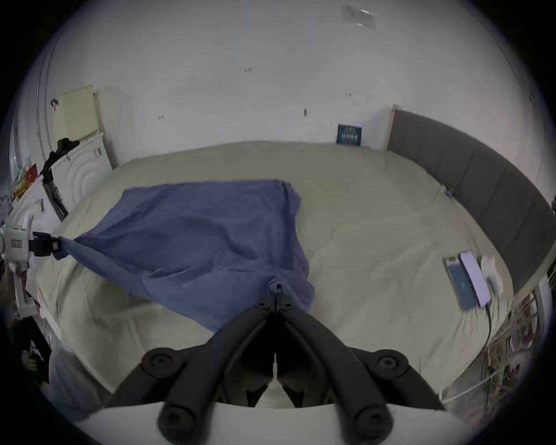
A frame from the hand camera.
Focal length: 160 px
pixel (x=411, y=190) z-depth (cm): 45.0
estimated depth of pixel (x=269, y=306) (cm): 9.0
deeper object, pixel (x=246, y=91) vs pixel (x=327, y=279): pixel (x=246, y=91)
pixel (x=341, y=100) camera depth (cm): 80.0
